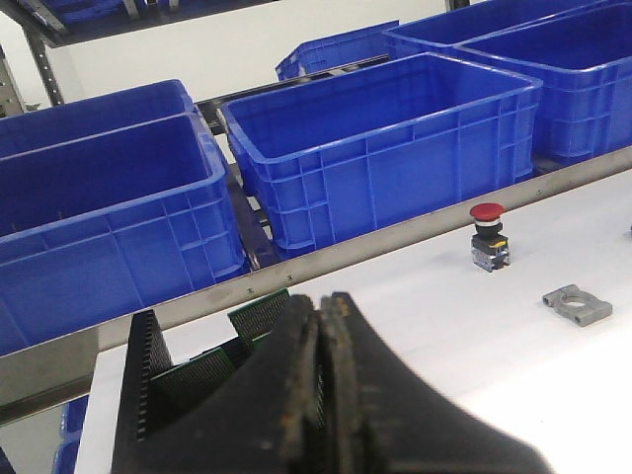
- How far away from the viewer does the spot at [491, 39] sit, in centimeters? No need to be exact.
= 98
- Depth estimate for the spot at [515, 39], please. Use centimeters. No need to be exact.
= 100
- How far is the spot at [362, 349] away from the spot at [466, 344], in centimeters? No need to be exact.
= 43
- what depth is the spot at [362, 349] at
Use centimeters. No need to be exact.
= 9
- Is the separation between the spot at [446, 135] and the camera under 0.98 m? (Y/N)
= Y.
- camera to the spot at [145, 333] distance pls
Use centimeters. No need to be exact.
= 45
